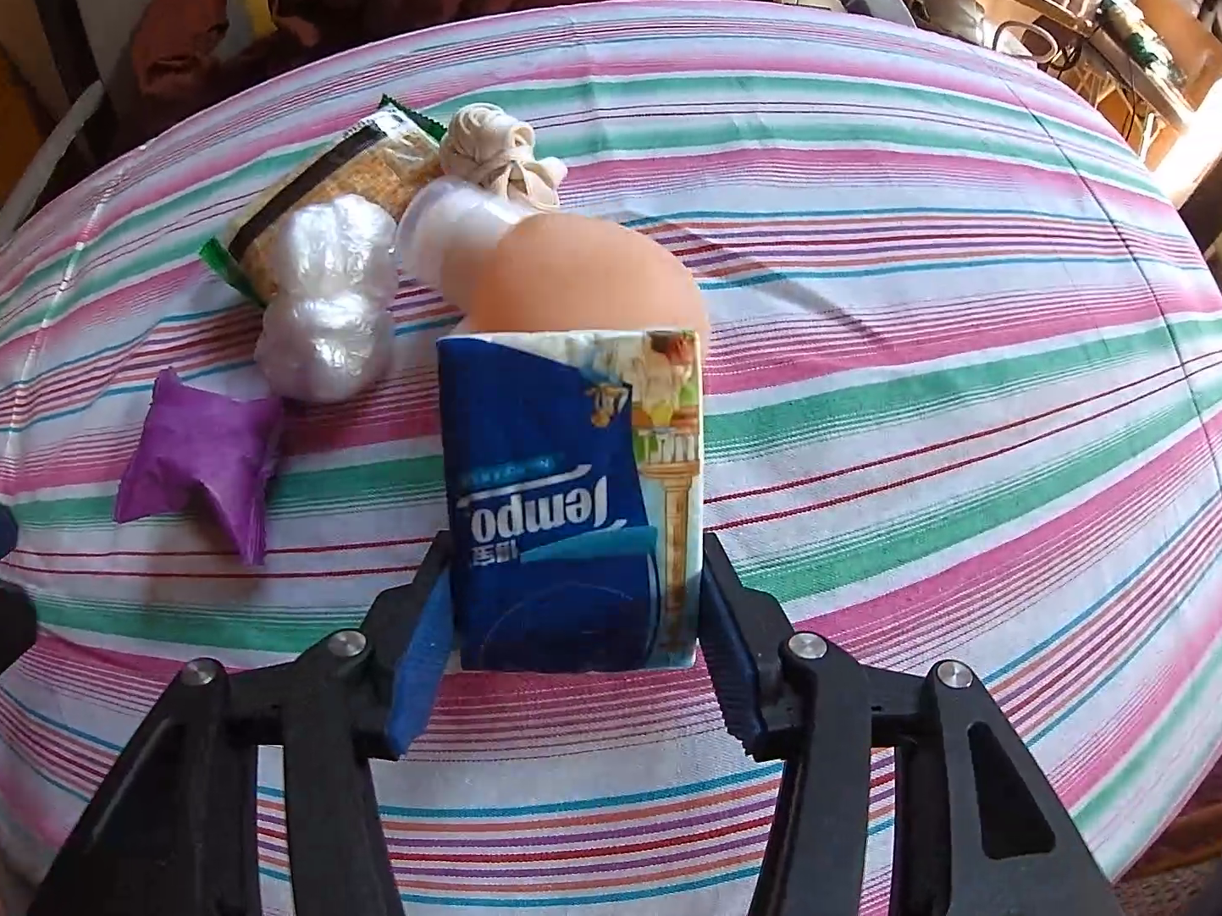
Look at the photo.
Tell me whether the tissue pack at x=571, y=436 is left or right of the purple snack packet at x=204, y=444 in the image. right
Is the gripper opening of 0.9 in too narrow to fit around the tissue pack at x=571, y=436? yes
